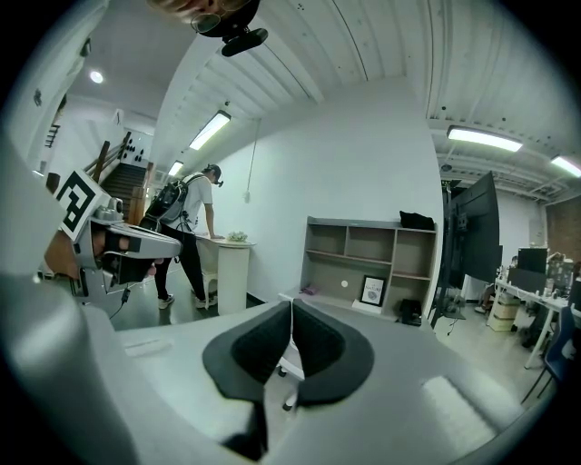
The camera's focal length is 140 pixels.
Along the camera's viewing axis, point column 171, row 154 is 260 centimetres out.
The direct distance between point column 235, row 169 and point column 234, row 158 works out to 26 centimetres.
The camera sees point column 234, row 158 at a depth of 208 centimetres.
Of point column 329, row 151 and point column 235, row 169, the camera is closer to point column 329, row 151.
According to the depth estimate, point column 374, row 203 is 90 centimetres from the camera.
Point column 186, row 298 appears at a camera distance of 133 centimetres.
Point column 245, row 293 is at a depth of 128 centimetres.
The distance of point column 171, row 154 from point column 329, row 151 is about 393 centimetres.
